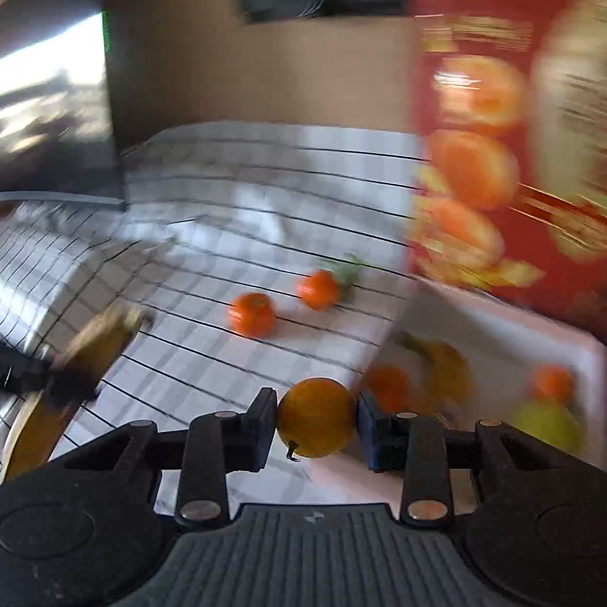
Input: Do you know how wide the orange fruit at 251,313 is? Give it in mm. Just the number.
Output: 49
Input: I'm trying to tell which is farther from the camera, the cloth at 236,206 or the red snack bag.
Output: cloth
